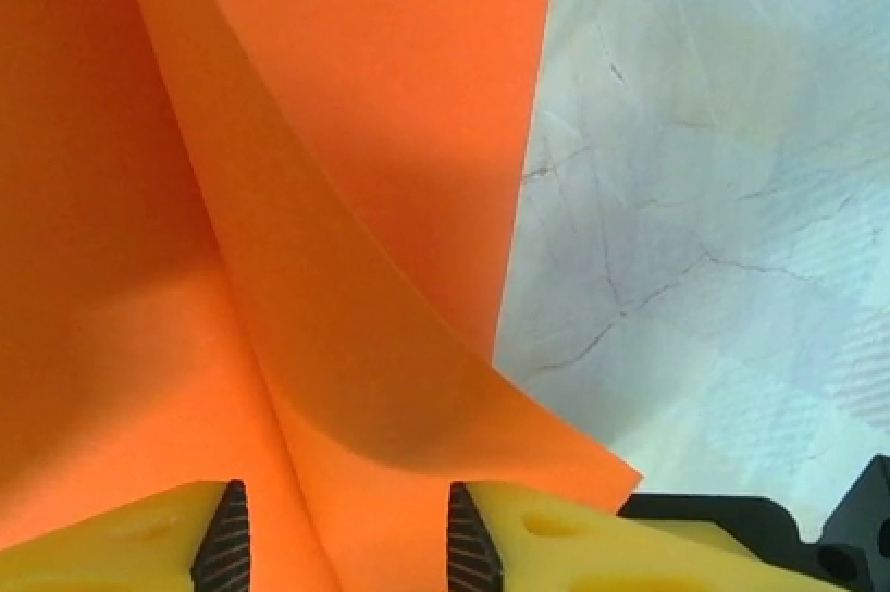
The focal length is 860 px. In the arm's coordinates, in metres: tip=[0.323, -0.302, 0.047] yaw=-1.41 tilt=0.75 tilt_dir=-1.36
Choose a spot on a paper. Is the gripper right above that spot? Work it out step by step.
Paper: pixel (5, 177)
Going straight down, the gripper lands at: (205, 411)
Gap right in the image ≈ -0.020 m
Gap up in the image ≈ 0.039 m
Image right, in the arm's axes = (cos(yaw), sin(yaw)) = (cos(-1.41), sin(-1.41)) = (0.160, -0.987)
Image up, in the arm's axes = (-sin(yaw), cos(yaw)) = (0.987, 0.160)
Move = gap right · image right + gap up · image up = -0.020 · (0.160, -0.987) + 0.039 · (0.987, 0.160) = (0.035, 0.026) m
Target = tip + move = (0.323, -0.302) + (0.035, 0.026) = (0.358, -0.276) m
Length of the move = √(0.035² + 0.026²) = 0.044 m
Lined up (within 0.02 m)? 0.044 ≥ 0.02, so no
